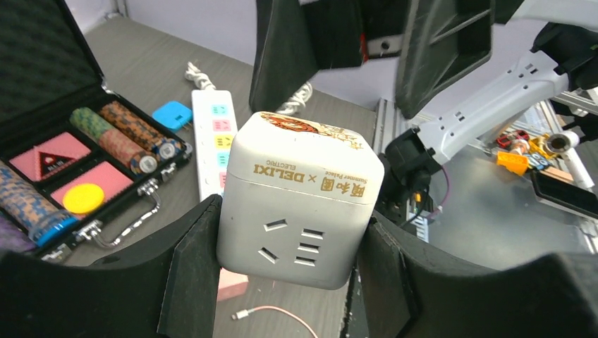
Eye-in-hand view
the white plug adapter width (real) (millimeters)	54
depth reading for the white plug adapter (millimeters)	104
